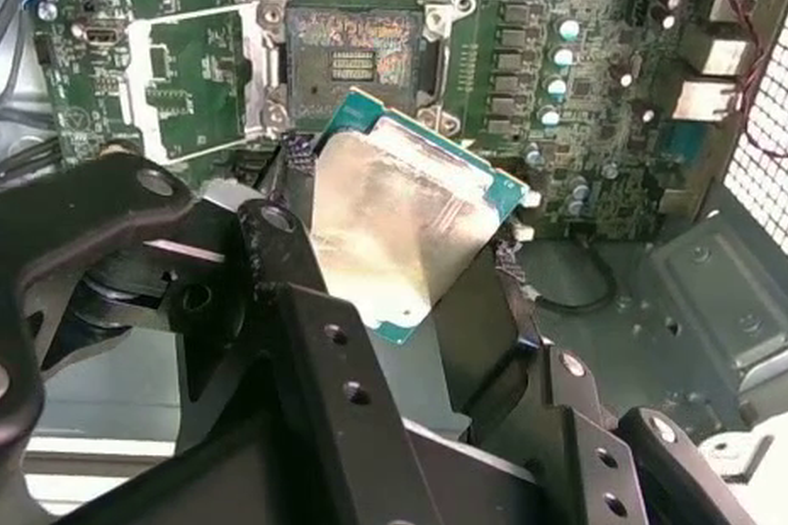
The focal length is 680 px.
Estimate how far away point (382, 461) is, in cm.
7.0
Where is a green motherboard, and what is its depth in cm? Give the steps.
Pixel: (510, 4)
Opposite edges: (36, 50), (678, 50)
Apparent span = 678 - 36 = 642 px
True span ≈ 28.5 cm
Distance from the camera = focal length · true span / apparent span = 680 · 28.5 / 642 = 30.2 cm
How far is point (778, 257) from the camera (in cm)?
25.4
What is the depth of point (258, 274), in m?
0.10
